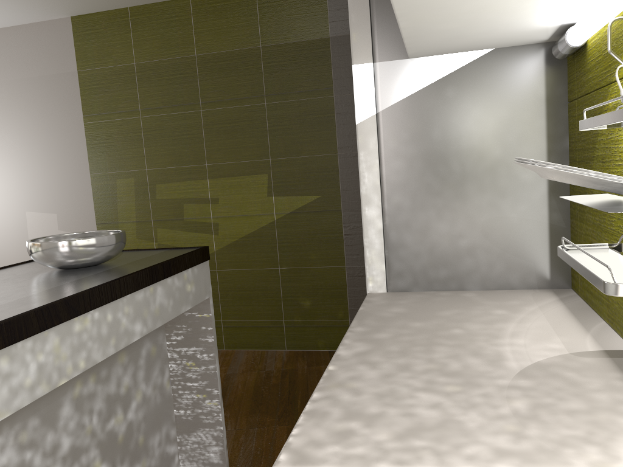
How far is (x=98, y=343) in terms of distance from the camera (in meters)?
1.41

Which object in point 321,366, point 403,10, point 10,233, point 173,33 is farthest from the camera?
point 10,233

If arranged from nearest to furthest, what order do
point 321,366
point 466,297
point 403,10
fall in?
point 403,10, point 466,297, point 321,366

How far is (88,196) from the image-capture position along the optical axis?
14.7 ft

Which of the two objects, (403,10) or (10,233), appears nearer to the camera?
(403,10)

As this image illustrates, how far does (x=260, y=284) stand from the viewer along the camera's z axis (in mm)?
4228

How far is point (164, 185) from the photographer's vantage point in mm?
4307

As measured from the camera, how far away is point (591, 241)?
1.04 m

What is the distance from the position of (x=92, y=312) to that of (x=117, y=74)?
3.38m

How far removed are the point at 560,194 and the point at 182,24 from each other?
360 centimetres

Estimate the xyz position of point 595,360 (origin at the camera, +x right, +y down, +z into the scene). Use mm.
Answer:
(420, 188, 798)

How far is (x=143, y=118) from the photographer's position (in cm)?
427

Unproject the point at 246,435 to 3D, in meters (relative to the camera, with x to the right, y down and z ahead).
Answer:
(-0.35, 1.09, 2.91)

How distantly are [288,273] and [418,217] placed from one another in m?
2.94

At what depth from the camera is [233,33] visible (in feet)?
13.2

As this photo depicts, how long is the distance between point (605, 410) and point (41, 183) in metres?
4.78

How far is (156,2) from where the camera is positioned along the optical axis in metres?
4.12

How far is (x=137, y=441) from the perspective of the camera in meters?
1.92

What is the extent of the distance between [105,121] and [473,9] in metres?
4.02

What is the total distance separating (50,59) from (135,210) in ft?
4.63

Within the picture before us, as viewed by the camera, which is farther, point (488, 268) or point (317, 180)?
point (317, 180)

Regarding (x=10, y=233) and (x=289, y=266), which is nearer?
(x=289, y=266)

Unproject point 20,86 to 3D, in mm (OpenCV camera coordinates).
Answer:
(-2426, -1229, 4495)
